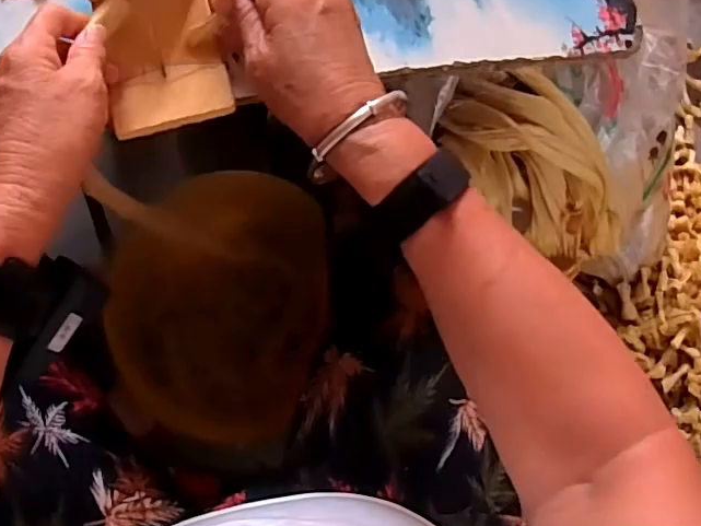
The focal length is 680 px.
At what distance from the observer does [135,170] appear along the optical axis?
0.865 m

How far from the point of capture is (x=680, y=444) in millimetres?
289

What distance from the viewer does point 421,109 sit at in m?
0.650

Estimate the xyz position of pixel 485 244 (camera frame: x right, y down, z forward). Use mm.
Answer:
(66, -10, 325)

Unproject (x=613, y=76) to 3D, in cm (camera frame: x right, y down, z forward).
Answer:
(27.7, -18.8, 63.7)

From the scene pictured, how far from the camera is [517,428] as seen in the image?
1.057 ft

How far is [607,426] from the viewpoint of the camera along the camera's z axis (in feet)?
0.969

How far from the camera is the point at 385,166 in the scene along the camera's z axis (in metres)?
0.330

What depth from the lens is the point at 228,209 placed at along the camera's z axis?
71.0 cm

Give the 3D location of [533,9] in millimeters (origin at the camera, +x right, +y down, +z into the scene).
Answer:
(138, -178, 449)

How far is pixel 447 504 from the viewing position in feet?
1.525

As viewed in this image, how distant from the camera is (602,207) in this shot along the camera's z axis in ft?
2.327
